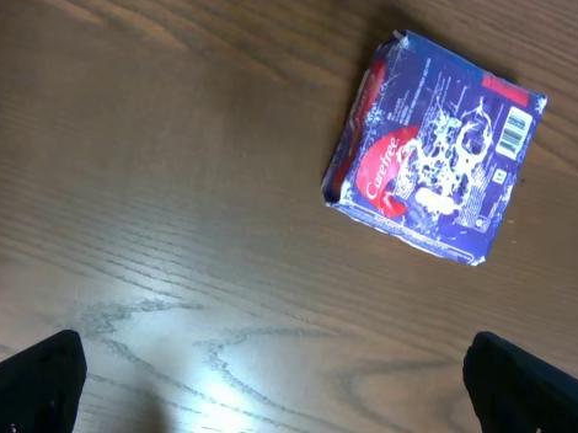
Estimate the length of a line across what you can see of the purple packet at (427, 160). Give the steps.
Physical size ≈ 12.4 cm
Opposite edges: (398, 236), (466, 62)
Size in the image = √((466 − 398)² + (236 − 62)²) = 187 px
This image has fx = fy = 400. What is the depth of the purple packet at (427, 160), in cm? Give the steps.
Depth = focal length × physical size / size in the image = 400 × 12.4 / 187 = 26.5 cm
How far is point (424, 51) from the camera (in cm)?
25.7
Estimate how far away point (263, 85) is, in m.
0.301
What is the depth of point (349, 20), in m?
0.304
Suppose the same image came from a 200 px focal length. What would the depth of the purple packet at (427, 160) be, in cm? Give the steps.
Depth = focal length × physical size / size in the image = 200 × 12.4 / 187 = 13.3 cm
